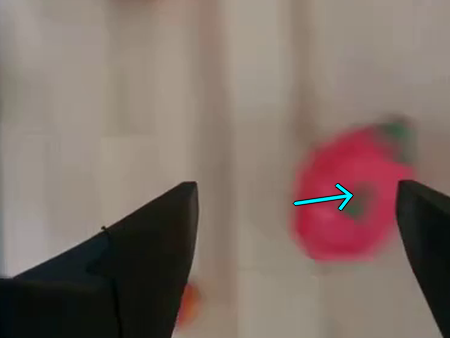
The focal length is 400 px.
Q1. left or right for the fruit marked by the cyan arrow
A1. Right.

